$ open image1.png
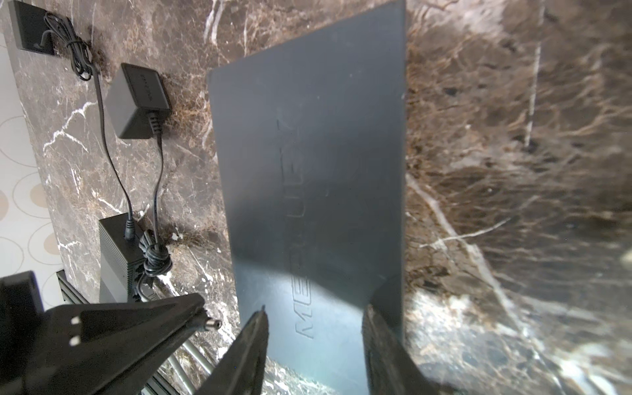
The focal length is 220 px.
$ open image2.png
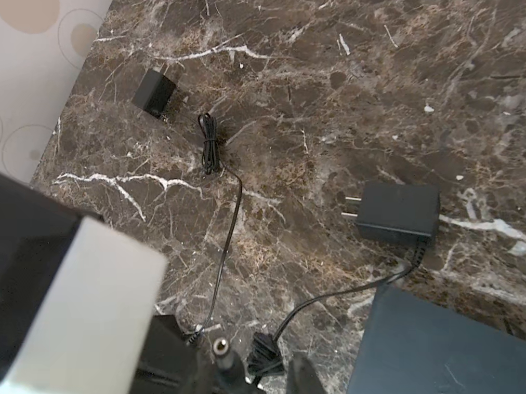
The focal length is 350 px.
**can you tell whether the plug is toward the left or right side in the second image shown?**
right

